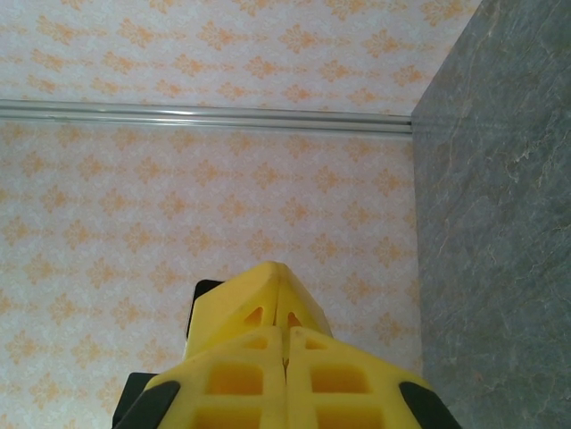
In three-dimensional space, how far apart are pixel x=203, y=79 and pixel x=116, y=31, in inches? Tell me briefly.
Around 6.2 inches.
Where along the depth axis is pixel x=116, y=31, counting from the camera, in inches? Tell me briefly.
20.5 inches, roughly.
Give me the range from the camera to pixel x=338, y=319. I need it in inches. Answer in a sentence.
The depth is 25.5 inches.
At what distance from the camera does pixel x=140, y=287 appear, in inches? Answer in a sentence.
Its depth is about 26.2 inches.
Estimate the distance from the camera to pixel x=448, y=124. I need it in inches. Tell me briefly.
About 19.5 inches.
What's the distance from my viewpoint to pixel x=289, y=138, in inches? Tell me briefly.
28.8 inches from the camera.
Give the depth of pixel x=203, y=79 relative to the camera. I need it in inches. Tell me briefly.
Approximately 24.9 inches.
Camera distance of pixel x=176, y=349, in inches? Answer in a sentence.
I'd say 25.2 inches.
